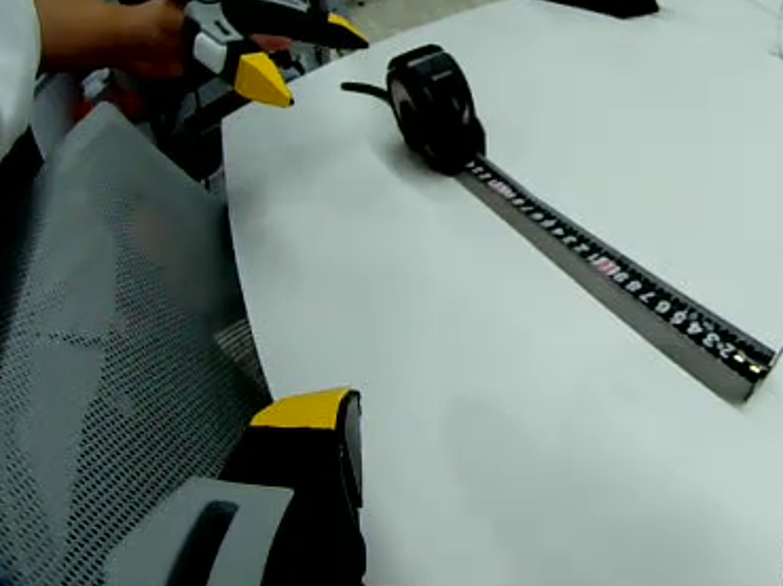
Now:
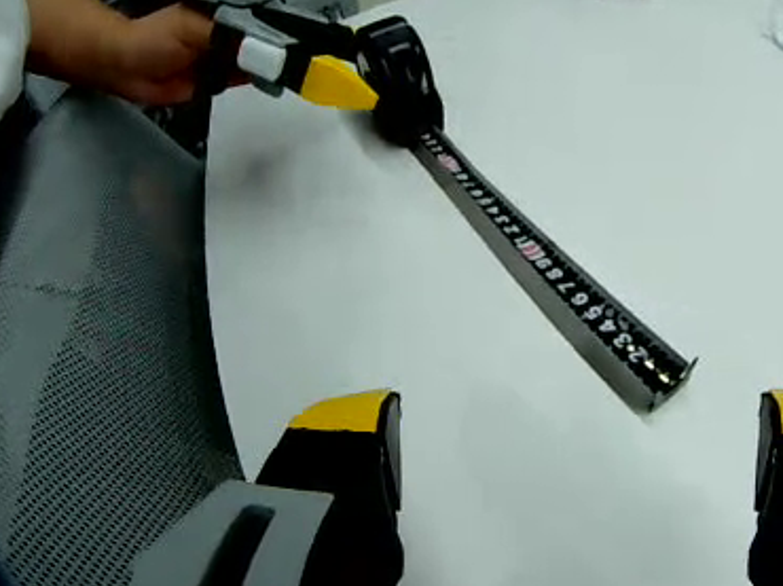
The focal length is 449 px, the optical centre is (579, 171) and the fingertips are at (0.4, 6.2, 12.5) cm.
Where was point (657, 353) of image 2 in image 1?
[744, 347]
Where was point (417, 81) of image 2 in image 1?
[461, 109]
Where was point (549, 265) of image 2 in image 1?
[626, 278]
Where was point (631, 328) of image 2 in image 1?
[717, 328]
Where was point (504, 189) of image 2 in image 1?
[564, 211]
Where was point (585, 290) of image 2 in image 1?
[666, 298]
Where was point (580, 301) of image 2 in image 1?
[664, 309]
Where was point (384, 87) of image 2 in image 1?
[423, 116]
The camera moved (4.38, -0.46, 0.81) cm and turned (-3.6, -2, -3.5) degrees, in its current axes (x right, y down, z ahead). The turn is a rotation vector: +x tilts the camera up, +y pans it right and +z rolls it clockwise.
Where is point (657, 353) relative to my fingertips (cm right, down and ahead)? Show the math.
Match in image 1: (744, 347)
Lens distortion: too large to triangulate
Depth by eye ~ 18.3 cm
Right of the camera ~ 3.4 cm
Down from the camera ~ 8.0 cm
Offset = (right, down, depth) - fingertips = (3.4, 8.0, 18.3) - (0.4, 6.2, 12.5) = (3.0, 1.8, 5.8) cm
Between the fingers? no
